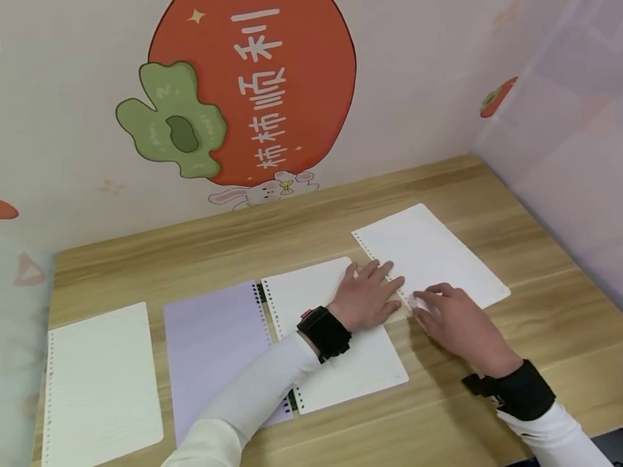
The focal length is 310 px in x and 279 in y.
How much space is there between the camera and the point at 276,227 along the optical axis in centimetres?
65.7

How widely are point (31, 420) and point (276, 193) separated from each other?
618mm

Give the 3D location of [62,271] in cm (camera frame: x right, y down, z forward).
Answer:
(-51.5, 8.9, 59.3)

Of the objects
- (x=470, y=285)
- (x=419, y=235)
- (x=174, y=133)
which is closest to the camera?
(x=174, y=133)

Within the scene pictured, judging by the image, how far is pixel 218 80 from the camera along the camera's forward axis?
1.251 feet

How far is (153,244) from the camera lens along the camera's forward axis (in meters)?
0.623

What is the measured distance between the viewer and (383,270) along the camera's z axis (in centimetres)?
58.3

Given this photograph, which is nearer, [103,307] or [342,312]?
[342,312]

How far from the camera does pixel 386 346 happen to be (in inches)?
20.50

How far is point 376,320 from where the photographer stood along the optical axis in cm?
50.0

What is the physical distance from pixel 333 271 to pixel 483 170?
44.2cm

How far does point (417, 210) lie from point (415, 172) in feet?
0.360

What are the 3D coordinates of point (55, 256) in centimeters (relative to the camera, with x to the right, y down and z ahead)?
(-54.5, 5.5, 60.8)

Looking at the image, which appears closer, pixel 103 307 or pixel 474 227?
pixel 103 307

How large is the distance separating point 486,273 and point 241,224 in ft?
1.601

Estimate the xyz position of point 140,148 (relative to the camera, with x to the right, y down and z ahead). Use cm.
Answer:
(-24.8, -13.8, 42.4)

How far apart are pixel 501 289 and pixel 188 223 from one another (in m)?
0.630

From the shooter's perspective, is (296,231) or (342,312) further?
(296,231)

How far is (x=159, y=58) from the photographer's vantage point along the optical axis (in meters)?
0.325

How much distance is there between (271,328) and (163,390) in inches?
8.19

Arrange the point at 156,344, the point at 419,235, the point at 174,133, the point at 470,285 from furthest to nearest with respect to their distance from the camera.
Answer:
the point at 419,235
the point at 470,285
the point at 156,344
the point at 174,133

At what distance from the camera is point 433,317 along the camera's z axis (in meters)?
0.508

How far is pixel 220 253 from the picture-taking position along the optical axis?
24.37 inches
